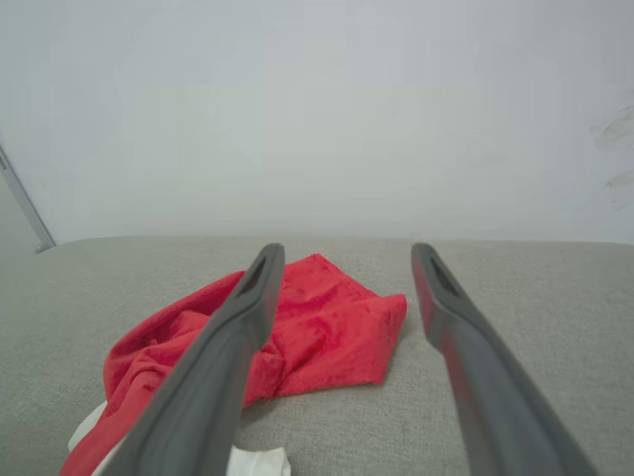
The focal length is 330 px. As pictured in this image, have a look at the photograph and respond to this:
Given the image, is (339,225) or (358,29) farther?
(339,225)

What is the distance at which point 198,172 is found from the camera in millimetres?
752

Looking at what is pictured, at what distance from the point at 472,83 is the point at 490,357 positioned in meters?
0.559

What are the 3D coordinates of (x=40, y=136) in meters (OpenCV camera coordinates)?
(-0.713, -0.262, 0.859)

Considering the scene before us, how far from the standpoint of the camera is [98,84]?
2.376 feet

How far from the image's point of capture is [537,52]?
450mm

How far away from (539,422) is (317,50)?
0.615 metres

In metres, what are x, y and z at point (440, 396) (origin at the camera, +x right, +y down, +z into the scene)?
(0.092, 0.118, 0.232)

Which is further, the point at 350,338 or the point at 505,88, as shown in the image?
the point at 505,88

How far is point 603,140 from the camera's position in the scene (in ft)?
1.545

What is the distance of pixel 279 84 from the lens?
1.970 feet

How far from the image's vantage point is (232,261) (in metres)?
0.464

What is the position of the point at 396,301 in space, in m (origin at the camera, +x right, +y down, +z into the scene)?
(0.069, 0.055, 0.277)

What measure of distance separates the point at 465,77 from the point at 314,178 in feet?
1.075

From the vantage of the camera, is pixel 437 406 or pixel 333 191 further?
pixel 333 191

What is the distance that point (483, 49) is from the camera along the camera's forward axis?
47.2cm

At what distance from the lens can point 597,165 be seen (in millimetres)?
490

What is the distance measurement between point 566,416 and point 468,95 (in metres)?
0.479

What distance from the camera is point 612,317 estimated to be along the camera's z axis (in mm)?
269

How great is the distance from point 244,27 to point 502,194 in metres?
0.553

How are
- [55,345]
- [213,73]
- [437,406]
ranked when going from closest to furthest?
[437,406] → [55,345] → [213,73]

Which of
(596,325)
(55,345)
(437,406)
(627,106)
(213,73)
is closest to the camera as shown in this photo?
(437,406)

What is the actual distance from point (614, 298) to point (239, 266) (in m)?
0.427
